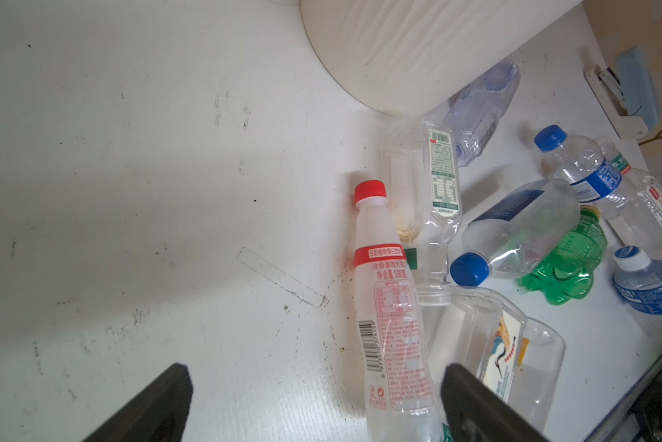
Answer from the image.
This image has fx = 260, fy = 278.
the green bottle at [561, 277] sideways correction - 27.4 centimeters right
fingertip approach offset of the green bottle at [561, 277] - 17.4 centimeters
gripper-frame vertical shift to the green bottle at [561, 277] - 8.6 centimeters down
